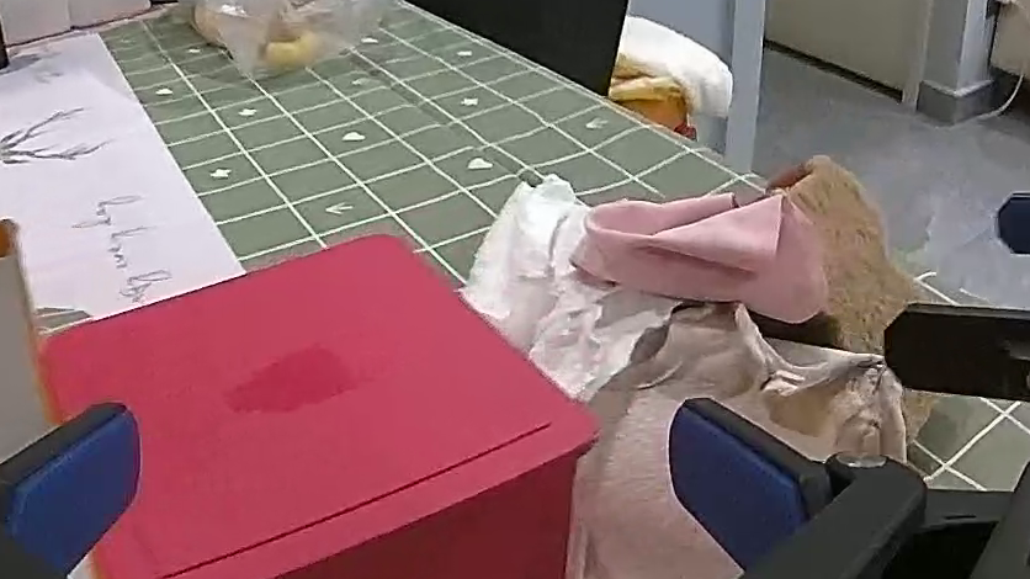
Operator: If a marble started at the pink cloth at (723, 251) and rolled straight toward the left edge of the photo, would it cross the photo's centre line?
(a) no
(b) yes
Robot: (b) yes
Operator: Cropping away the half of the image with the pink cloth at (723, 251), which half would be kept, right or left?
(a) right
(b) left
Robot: (b) left
